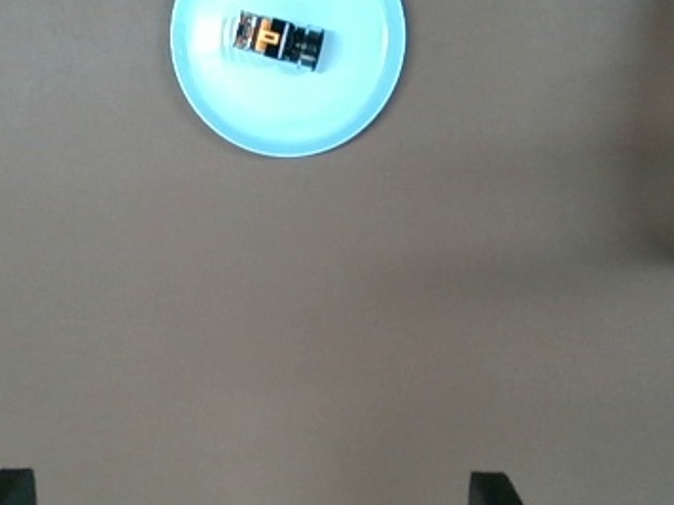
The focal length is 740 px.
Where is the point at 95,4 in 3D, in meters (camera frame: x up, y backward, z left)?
(0.201, -0.580, 0.196)

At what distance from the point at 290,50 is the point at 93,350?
31.7 cm

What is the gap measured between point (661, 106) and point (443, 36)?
7.36 inches

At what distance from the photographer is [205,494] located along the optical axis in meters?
0.680

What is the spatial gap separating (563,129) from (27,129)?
0.446m

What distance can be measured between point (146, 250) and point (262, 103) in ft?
0.532

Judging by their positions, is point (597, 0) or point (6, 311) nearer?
point (597, 0)

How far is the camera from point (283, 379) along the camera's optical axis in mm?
655

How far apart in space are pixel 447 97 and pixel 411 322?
194 mm

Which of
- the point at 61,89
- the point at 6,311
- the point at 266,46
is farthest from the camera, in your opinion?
the point at 6,311

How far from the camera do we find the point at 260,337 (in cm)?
64.6

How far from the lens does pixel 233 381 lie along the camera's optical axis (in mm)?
655

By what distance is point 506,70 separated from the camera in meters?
0.597

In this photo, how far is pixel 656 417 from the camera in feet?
2.190

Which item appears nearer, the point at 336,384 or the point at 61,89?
the point at 61,89

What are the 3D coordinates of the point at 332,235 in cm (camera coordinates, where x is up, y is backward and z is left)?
(1.5, -62.6, 0.5)

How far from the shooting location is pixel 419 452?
673 mm

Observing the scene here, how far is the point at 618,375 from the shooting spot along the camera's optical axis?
0.658m

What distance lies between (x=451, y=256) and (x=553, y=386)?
0.151 metres

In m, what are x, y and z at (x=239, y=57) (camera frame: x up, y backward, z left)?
(0.157, -0.584, 0.079)

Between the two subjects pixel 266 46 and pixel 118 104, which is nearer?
pixel 266 46

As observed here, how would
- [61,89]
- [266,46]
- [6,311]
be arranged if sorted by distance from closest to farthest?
[266,46] < [61,89] < [6,311]

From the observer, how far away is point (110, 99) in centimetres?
59.8
